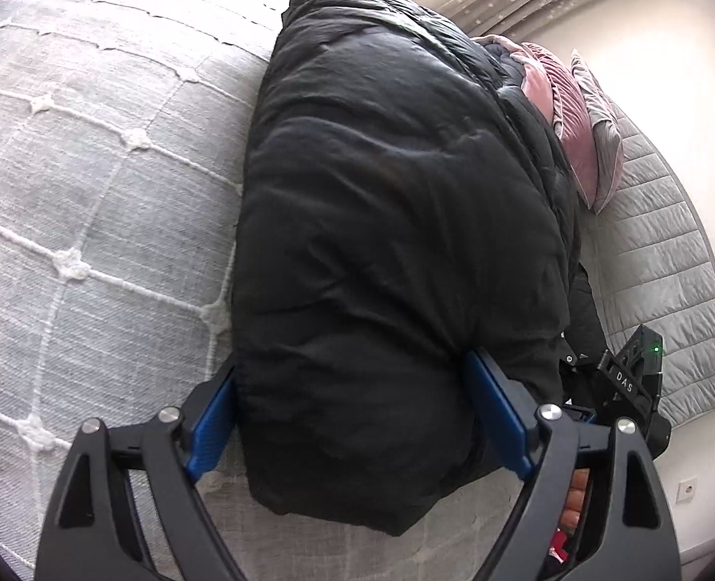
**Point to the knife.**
No knife in view, so I can't say.

**If I'm looking through this camera, how far away is the spot at pixel (x=130, y=420)? Use a full sentence.**
The distance between the camera and the spot at pixel (x=130, y=420) comes out to 8.3cm.

**Can the camera see the black puffer jacket right now?**
yes

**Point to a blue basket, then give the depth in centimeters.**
I don't see any blue basket in this image.

**Find out if the spot at pixel (x=529, y=335) is farther than 26cm from the camera**
no

